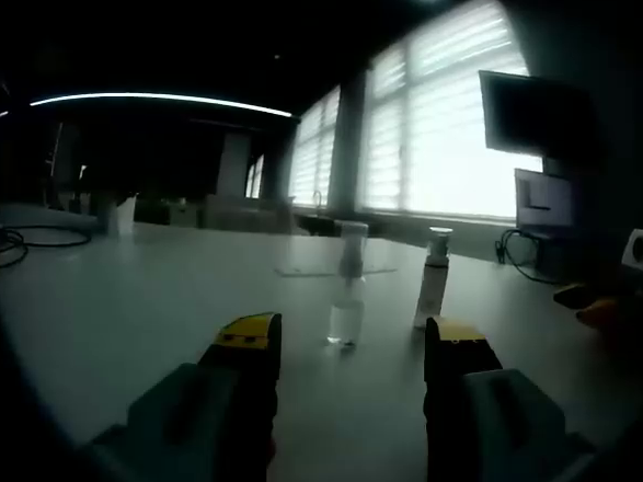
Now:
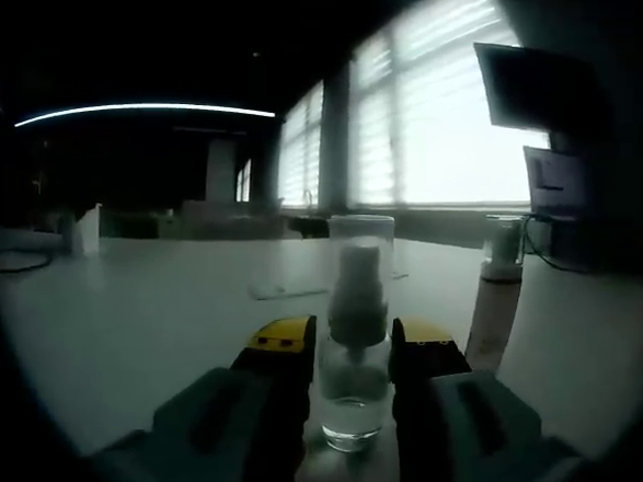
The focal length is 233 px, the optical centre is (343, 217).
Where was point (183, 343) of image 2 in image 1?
[236, 298]
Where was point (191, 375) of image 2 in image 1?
[247, 313]
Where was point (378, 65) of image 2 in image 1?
[393, 76]
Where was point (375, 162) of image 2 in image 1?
[383, 169]
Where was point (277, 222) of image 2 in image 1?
[286, 220]
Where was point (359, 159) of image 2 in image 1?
[369, 165]
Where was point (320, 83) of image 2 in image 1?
[337, 89]
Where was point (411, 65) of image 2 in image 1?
[422, 80]
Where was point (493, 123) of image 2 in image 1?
[488, 146]
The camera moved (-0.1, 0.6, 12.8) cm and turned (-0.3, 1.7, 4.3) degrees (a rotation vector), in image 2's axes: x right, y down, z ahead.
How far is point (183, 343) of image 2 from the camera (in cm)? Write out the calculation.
Match in image 1: (236, 298)
Lens distortion: too large to triangulate
Estimated depth ≈ 15.1 cm
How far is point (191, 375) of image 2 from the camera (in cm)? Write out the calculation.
Match in image 1: (247, 313)
Lens distortion: too large to triangulate
Estimated depth ≈ 11.3 cm
